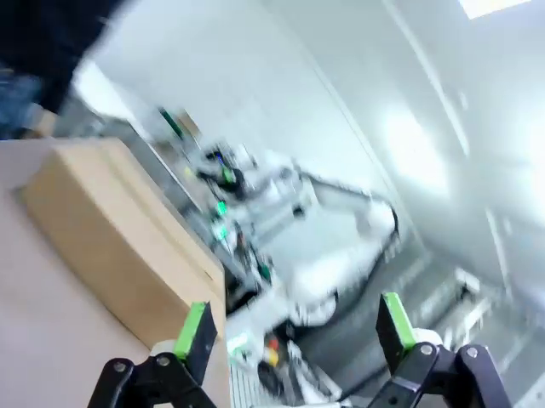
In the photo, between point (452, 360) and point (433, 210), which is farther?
point (433, 210)

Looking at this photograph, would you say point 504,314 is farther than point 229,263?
Yes

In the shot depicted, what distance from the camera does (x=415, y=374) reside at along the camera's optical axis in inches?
3.08

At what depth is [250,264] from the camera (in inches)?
86.66

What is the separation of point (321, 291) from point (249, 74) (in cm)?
285.5

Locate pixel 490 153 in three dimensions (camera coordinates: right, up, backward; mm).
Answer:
(1767, 450, -2053)

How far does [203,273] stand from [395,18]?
2.397 metres

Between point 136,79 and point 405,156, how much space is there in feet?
9.921

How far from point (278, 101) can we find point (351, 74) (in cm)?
87.4

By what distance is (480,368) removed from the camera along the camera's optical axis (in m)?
0.074

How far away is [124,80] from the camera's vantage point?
269.0cm

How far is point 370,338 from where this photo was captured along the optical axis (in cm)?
315.1

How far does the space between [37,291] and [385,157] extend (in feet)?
12.658

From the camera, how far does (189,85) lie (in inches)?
117.64

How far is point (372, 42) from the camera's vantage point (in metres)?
2.415

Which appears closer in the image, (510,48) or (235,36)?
(510,48)

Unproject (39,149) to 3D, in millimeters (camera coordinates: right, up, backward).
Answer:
(-431, 110, -451)

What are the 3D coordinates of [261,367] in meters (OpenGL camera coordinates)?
(-0.041, -0.612, -1.082)

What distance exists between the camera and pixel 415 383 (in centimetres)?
7.5

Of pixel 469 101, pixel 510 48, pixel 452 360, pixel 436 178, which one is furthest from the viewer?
pixel 436 178

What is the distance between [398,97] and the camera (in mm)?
2666

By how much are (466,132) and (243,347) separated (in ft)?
7.754

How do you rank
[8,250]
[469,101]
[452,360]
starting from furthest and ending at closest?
[469,101] → [8,250] → [452,360]
